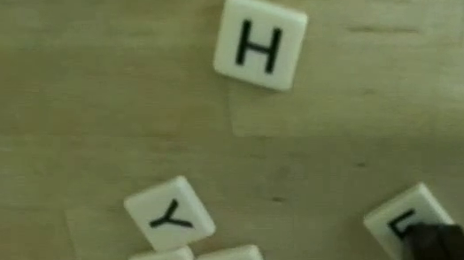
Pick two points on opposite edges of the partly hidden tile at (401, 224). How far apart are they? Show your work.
Physical size ≈ 2.0 cm
Edge pixels: (378, 242), (437, 198)
Size in the image = √((437 - 378)² + (242 - 198)²) = 74 px
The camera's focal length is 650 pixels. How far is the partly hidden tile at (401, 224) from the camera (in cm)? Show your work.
Depth = focal length × physical size / size in the image = 650 × 2.0 / 74 = 17.6 cm
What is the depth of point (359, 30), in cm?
14.9
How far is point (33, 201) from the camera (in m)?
0.183
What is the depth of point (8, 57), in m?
0.161
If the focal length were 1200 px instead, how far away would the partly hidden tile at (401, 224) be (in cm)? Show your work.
Depth = focal length × physical size / size in the image = 1200 × 2.0 / 74 = 32.4 cm
